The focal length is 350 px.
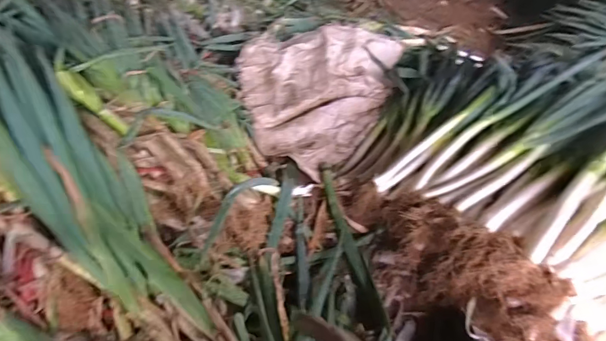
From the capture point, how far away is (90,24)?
2.955 feet

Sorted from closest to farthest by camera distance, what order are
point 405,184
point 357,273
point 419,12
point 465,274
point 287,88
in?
point 465,274
point 357,273
point 405,184
point 287,88
point 419,12

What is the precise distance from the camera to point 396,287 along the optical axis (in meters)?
0.856

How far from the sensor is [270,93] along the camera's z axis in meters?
1.283

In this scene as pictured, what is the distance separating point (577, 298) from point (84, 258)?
41.13 inches

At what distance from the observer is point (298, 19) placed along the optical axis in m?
1.562

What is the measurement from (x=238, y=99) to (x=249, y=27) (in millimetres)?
563

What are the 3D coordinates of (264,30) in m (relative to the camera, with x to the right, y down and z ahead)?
(-0.158, -0.572, 1.454)

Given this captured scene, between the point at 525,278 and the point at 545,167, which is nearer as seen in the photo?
the point at 525,278

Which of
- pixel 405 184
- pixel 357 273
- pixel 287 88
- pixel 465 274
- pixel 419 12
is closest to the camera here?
pixel 465 274

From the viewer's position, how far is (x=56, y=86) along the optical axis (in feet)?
2.428

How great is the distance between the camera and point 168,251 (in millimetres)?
697

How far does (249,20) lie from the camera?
1573 mm

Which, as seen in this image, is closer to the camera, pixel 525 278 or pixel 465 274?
pixel 525 278

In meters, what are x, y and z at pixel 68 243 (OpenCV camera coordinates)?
(-0.444, 0.139, 0.646)

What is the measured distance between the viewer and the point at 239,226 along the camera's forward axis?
26.88 inches

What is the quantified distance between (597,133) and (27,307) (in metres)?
1.338

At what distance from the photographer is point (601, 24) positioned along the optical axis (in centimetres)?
152.0

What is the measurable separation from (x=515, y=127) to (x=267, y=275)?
0.793 metres

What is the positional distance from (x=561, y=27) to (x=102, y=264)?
2.061 metres

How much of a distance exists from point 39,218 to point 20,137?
16.4cm

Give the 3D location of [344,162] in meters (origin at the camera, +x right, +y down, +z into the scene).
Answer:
(0.138, -0.025, 1.165)
